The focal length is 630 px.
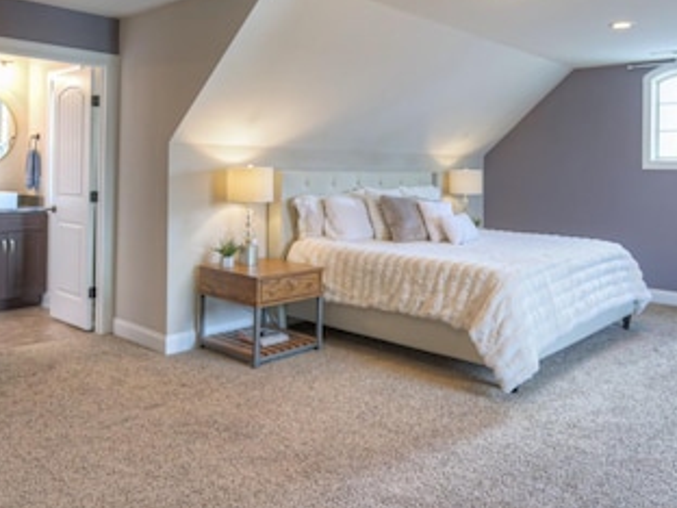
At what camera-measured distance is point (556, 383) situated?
12.3ft

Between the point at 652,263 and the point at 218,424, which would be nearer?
the point at 218,424

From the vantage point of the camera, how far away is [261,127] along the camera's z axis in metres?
4.69

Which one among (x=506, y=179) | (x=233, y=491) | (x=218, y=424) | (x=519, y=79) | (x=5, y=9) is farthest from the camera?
(x=506, y=179)

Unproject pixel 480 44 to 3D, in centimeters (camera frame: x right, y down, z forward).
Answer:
(118, -174, 490)

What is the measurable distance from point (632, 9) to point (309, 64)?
223 centimetres

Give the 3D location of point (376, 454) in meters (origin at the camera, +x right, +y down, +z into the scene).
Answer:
(0.19, 0.87, 2.92)

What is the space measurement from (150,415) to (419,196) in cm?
314

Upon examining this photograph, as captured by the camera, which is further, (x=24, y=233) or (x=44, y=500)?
(x=24, y=233)

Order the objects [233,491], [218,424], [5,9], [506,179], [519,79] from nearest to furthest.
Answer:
[233,491] < [218,424] < [5,9] < [519,79] < [506,179]

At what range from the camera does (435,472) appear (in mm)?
2756

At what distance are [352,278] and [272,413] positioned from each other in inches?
50.2

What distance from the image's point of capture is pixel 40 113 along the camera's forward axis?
20.0 feet

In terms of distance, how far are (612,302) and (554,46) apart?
7.30 ft

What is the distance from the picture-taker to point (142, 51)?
452cm

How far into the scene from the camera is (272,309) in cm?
500

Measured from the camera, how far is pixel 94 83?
15.8 feet

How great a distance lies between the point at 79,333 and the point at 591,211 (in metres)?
4.68

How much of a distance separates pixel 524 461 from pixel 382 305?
160 cm

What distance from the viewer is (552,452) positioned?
288 cm

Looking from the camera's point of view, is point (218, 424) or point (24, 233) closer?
point (218, 424)

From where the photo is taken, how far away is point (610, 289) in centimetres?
440

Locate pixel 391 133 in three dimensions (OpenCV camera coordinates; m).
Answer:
(0.51, -1.13, 5.70)
